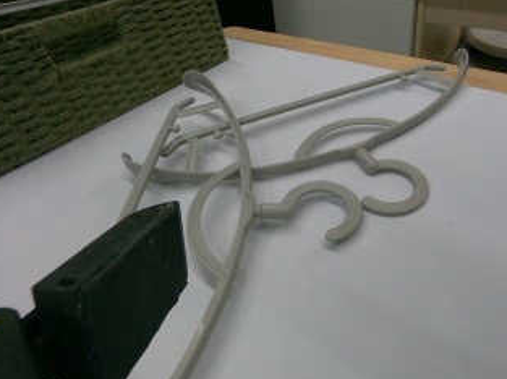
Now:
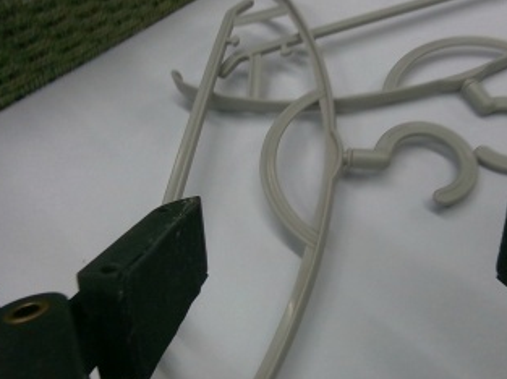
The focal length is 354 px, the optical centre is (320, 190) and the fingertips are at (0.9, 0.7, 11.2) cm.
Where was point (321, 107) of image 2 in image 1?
[241, 173]
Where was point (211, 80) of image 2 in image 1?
[153, 158]
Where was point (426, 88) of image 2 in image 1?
[327, 156]
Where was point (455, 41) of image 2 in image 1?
[352, 121]
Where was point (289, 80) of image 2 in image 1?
[221, 156]
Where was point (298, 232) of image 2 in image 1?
[214, 269]
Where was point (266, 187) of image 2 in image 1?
[190, 237]
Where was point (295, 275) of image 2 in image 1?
[207, 304]
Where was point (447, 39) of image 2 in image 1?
[346, 120]
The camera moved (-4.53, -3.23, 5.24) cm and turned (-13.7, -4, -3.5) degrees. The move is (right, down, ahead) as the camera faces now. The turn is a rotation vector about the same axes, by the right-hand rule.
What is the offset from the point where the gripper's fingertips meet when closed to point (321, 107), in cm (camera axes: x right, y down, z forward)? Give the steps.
Same point in image 1: (241, 173)
Lens distortion: small
With the camera's turn undone = (241, 173) rotated by (13.7, 4, 3.5) degrees = (268, 82)
Disparity in x = 268 - 321 = -53 px
Pixels from centre = 268 - 320 = -52 px
Depth = (focal length * move right - pixels from centre * move ahead) / disparity = (354 * (-4.53) - (-52) * 5.24) / (-53) = (-1603.62 - (-272.48)) / (-53) = -1331.14 / (-53) = 25.1 cm
Right of the camera = (x - centre x) * depth / focal length = (321 - 320) * 25.1 / 354 = 0.1 cm
Down from the camera = (y - centre y) * depth / focal length = (107 - 190) * 25.1 / 354 = -5.9 cm
From the fingertips = (right, down, depth) - fingertips = (0.1, -5.9, 25.1) - (0.9, 0.7, 11.2) = (-0.8, -6.6, 13.9) cm
Between the fingers? no
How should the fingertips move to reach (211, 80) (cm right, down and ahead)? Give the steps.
Same point in image 1: (153, 158)
Lens distortion: small
With the camera's turn undone = (153, 158) rotated by (13.7, 4, 3.5) degrees = (179, 62)
Disparity in x = 179 - 211 = -32 px
Pixels from centre = 179 - 320 = -141 px
Depth = (focal length * move right - pixels from centre * move ahead) / disparity = (354 * (-4.53) - (-141) * 5.24) / (-32) = (-1603.62 - (-738.84)) / (-32) = -864.78 / (-32) = 27.0 cm
Right of the camera = (x - centre x) * depth / focal length = (211 - 320) * 27.0 / 354 = -8.3 cm
Down from the camera = (y - centre y) * depth / focal length = (80 - 190) * 27.0 / 354 = -8.4 cm
From the fingertips = (right, down, depth) - fingertips = (-8.3, -8.4, 27.0) - (0.9, 0.7, 11.2) = (-9.2, -9.1, 15.8) cm
Between the fingers? no
